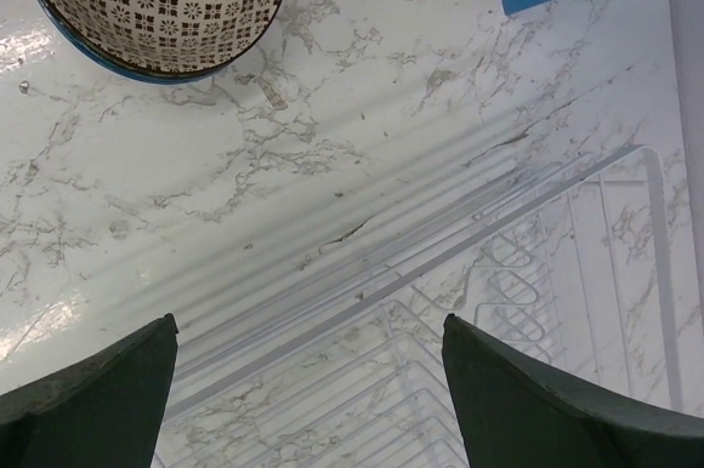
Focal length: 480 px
Q: Check whether the brown-grid bowl seen at (158, 20) sits less than 3 inches away from the jaw tips. Yes or no?
A: No.
Q: tool tip to the dish rack seen at (385, 291), distance please
Use inches. Tell me briefly.
A: It's 9.8 inches.
